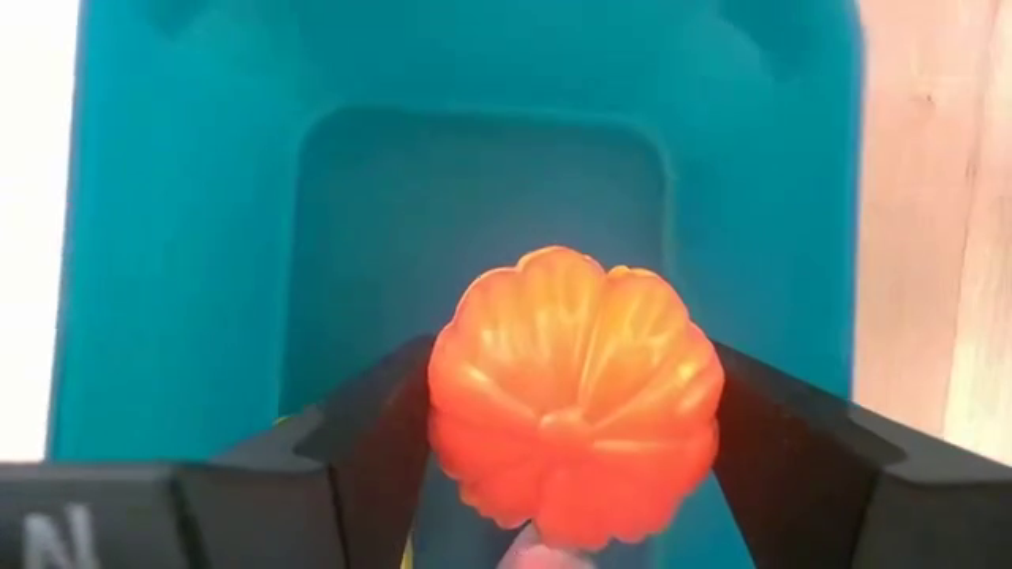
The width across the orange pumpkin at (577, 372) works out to 5 centimetres.
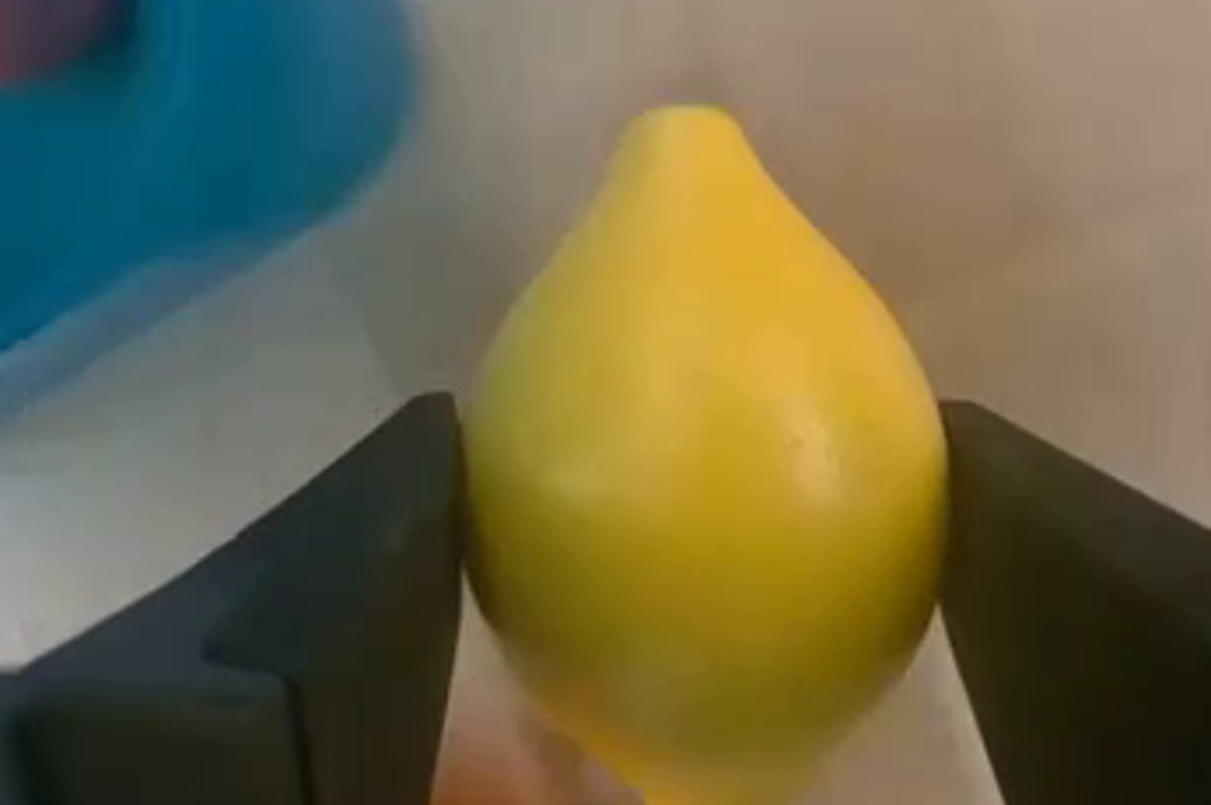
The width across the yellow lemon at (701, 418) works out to 4 centimetres.
